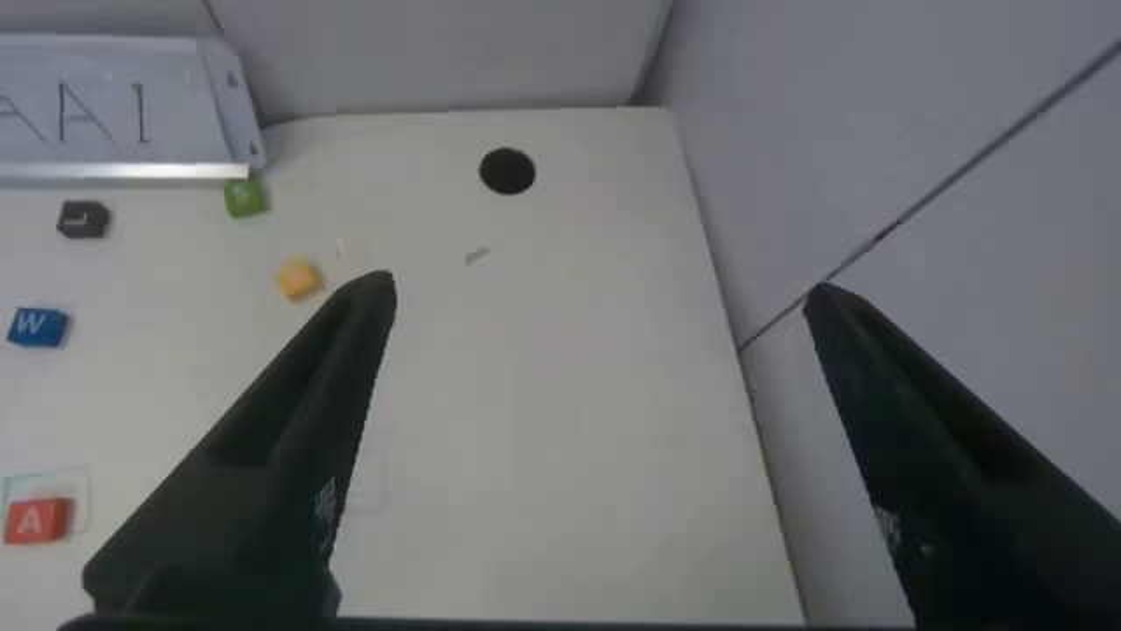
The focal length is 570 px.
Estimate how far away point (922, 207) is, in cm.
35.2
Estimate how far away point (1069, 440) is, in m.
0.287
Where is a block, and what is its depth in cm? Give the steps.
Position in the image: (37, 517)
Endpoints: (36, 501), (38, 543)
Span in the image = sqrt((38 - 36)**2 + (543 - 501)**2) = 42 px
Physical span ~ 3.1 cm
Depth = focal length * physical span / span in the image = 570 * 3.1 / 42 = 42.1 cm
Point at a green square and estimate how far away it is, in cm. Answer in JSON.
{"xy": [242, 190], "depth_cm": 53.7}
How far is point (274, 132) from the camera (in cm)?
58.6
